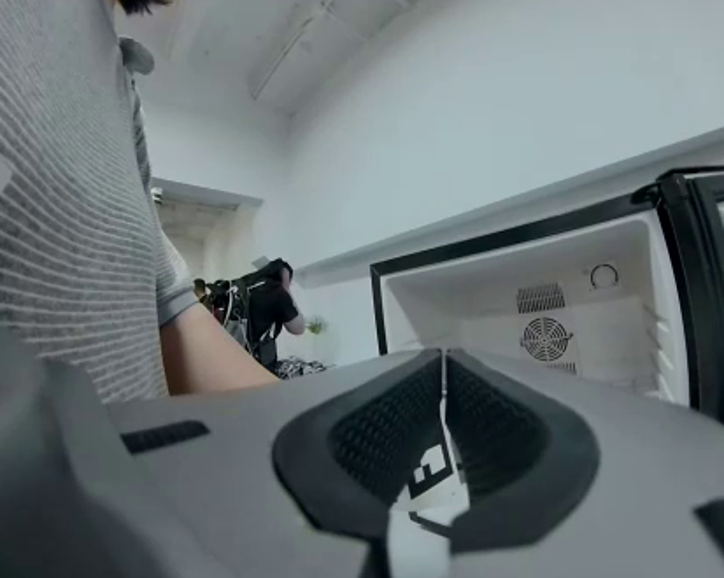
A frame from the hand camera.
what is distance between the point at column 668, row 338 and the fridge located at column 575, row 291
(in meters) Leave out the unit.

0.221

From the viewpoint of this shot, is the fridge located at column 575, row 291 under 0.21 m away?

No

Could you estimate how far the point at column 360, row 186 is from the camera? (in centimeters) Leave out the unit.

150.9

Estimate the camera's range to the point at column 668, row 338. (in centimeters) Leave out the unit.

15.5

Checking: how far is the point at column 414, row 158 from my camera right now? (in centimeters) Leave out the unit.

117.4

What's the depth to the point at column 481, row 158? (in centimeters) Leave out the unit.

89.6

